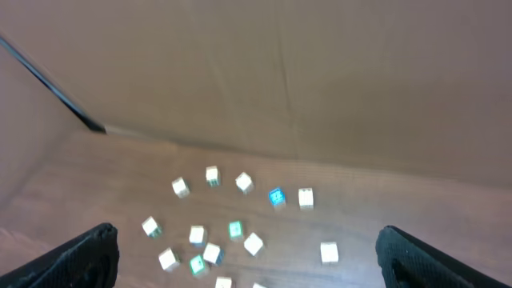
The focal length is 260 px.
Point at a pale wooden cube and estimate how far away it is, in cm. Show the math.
Location: (244, 181)
Endpoints: (238, 176), (251, 190)
Size in pixels = sqrt((251 - 238)^2 + (190 - 176)^2) = 19 px
Real size: about 4.7 cm
Depth = focal length * real size / size in pixels = 260 * 4.7 / 19 = 64.3 cm
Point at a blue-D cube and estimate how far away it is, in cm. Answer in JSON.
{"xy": [276, 195], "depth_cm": 59.0}
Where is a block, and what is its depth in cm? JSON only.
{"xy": [253, 244], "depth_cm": 53.7}
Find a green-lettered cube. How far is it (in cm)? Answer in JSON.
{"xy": [235, 228], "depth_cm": 56.6}
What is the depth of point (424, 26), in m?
0.324
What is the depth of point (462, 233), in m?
0.485
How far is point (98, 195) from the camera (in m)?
0.760
